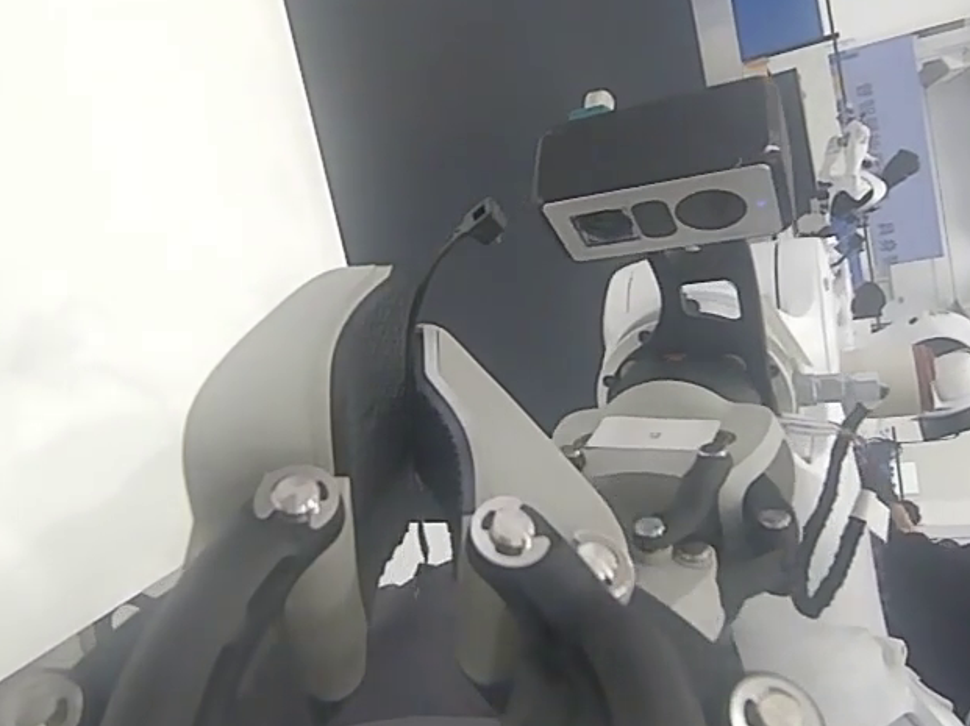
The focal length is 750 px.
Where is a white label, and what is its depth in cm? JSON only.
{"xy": [625, 428], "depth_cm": 25.0}
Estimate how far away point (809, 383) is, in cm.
29.0
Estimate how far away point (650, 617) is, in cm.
8.3
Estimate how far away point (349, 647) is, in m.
0.100
